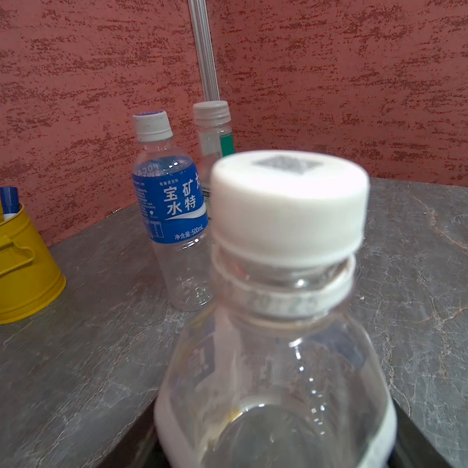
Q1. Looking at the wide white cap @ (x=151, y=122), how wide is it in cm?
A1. roughly 2.9cm

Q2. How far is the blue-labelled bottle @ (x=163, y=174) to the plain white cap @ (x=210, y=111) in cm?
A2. Roughly 8.9cm.

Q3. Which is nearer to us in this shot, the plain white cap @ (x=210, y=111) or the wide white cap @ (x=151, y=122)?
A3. The wide white cap is nearer.

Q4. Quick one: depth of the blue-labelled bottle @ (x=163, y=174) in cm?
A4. Depth: 24.2cm.

